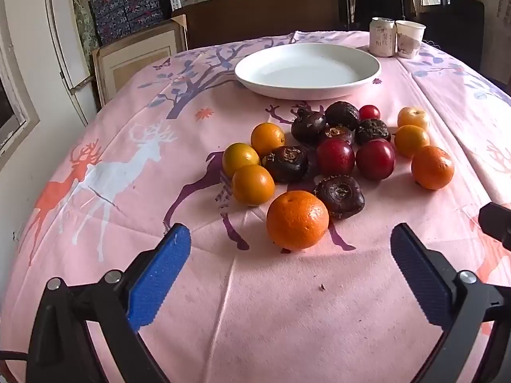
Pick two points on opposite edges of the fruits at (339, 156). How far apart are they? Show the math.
Real span: about 3.5 cm
Endpoints: (317, 158), (354, 156)
Apparent span = sqrt((354 - 317)^2 + (158 - 156)^2) = 37 px
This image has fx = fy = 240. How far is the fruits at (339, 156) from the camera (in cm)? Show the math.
Depth = focal length * real span / apparent span = 240 * 3.5 / 37 = 22.7 cm
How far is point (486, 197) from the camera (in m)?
0.190
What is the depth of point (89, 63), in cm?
104.9
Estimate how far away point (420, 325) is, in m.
0.119
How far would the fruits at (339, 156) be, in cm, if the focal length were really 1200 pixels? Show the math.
Depth = focal length * real span / apparent span = 1200 * 3.5 / 37 = 113.5 cm
